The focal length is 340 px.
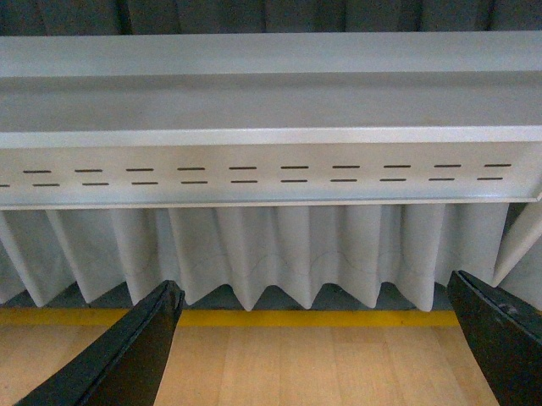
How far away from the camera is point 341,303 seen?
831 millimetres

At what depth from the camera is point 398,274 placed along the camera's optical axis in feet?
2.547

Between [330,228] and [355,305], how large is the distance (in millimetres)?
226

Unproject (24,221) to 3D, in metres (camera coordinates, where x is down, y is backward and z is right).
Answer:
(0.030, -0.717, -0.529)

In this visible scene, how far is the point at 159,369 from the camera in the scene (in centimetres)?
8.8

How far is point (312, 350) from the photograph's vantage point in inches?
29.32

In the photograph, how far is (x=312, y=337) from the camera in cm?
77.8

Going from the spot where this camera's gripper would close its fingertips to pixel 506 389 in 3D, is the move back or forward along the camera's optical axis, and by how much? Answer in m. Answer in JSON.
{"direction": "back", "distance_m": 0.022}

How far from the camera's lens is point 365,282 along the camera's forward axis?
747mm

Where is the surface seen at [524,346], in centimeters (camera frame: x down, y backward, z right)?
(3.0, -7.3, 5.5)

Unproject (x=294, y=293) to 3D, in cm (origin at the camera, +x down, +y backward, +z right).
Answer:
(19.8, -77.5, 5.3)

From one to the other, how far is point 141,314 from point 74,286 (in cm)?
91.7

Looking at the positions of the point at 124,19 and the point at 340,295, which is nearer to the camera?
the point at 124,19

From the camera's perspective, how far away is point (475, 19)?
1.862 ft

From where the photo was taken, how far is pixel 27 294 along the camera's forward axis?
830 mm

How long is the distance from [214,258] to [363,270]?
339 millimetres

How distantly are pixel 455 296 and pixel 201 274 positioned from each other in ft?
2.373

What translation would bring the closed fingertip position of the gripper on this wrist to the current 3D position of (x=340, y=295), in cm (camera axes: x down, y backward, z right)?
(20.2, -75.1, 16.6)

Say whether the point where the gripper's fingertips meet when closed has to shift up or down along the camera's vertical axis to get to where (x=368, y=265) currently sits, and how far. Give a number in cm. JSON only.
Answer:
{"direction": "down", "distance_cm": 10.3}

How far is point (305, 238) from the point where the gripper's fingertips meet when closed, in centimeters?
60.5

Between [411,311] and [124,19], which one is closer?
[124,19]

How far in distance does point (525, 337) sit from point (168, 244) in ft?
2.531

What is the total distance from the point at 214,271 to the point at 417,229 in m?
0.459

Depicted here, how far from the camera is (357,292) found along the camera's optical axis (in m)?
0.763
